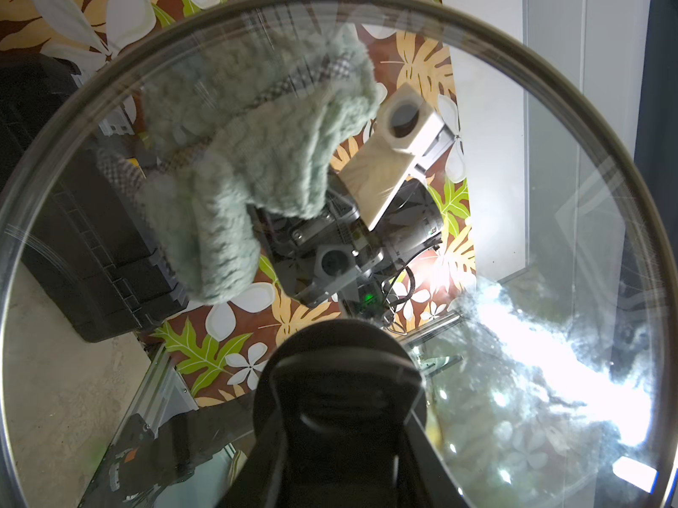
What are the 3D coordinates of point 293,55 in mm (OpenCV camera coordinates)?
(-18, -76, 115)

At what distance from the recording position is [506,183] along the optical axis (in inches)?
33.76

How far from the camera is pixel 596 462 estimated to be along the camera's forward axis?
188 mm

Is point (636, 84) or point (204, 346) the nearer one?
point (204, 346)

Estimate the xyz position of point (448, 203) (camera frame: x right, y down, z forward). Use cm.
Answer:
(32.3, -13.9, 83.0)

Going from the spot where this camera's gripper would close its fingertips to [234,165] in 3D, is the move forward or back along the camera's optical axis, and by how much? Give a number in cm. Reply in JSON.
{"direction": "forward", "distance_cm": 2.7}

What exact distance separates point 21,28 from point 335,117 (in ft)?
2.56

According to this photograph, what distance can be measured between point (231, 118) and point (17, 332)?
51.5cm

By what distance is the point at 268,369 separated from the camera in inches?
2.99

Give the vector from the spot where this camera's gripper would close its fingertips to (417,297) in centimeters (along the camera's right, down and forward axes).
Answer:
(24.8, 8.2, 81.0)

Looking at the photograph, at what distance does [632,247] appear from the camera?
0.13 metres

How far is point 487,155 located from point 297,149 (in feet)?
2.84

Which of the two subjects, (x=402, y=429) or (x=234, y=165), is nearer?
(x=402, y=429)

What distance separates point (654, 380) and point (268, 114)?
0.21 metres

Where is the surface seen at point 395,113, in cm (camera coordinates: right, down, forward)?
(3.5, -8.3, 17.7)

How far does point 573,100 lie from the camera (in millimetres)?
110

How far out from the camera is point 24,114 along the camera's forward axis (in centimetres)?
38.4

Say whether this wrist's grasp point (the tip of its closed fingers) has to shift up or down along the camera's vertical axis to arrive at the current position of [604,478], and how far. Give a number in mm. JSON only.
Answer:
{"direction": "down", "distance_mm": 76}

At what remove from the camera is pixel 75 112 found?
110 mm

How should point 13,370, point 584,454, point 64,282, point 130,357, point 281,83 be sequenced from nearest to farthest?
point 281,83, point 584,454, point 13,370, point 64,282, point 130,357

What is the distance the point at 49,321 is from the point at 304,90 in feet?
1.92

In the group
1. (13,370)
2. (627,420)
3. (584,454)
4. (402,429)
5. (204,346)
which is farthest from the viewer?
(204,346)

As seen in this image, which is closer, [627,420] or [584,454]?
[627,420]

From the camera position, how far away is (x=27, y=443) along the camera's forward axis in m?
0.37

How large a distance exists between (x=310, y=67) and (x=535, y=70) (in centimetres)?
9.0

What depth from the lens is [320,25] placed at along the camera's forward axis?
0.11 meters

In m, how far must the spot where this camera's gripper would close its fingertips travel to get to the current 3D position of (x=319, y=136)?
0.10
